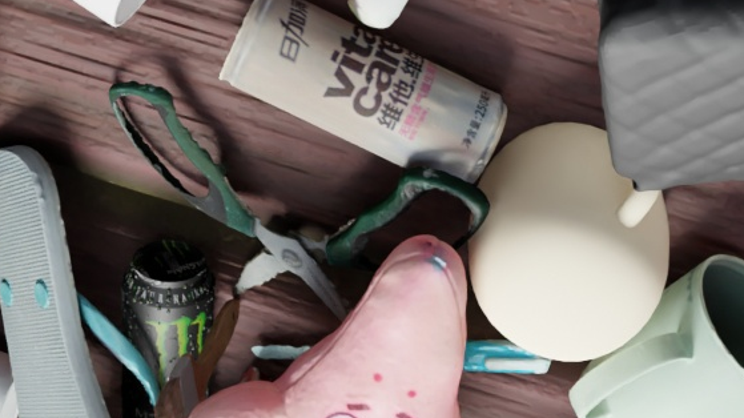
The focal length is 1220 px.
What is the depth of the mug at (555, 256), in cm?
59.8
